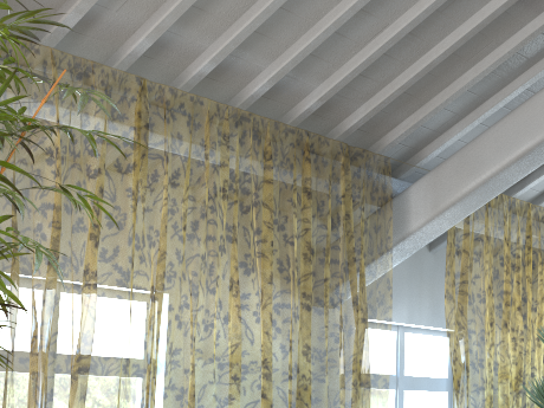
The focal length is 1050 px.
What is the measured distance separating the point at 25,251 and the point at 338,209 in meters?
3.55

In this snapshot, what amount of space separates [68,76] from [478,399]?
6.53 m

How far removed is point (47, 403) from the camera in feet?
31.7

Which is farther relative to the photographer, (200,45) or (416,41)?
(416,41)

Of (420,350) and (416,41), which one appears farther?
(420,350)

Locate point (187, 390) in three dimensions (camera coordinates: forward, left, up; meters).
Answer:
(9.84, 0.78, -1.74)

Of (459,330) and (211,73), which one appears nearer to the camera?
(211,73)

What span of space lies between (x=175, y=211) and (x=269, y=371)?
3666 millimetres

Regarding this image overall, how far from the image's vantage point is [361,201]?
10960mm

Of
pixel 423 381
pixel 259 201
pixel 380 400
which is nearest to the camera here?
pixel 423 381

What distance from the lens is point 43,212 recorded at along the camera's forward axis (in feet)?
33.0

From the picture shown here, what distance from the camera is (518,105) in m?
6.53

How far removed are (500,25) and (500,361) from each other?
1238 cm

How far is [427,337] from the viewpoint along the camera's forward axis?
8.74 meters

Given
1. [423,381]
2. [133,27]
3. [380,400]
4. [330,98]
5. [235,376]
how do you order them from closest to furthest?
1. [133,27]
2. [330,98]
3. [423,381]
4. [380,400]
5. [235,376]

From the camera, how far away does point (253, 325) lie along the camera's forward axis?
10.6 m

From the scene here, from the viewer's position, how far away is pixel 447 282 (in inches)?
618

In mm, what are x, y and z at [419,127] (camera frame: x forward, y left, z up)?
(6816, -962, 502)

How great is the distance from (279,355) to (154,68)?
5.61 m

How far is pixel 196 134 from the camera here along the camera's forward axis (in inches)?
415

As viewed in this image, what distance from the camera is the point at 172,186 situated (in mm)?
10733

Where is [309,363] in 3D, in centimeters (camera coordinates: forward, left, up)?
(1299, -46, -199)

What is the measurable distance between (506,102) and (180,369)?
4.65 m
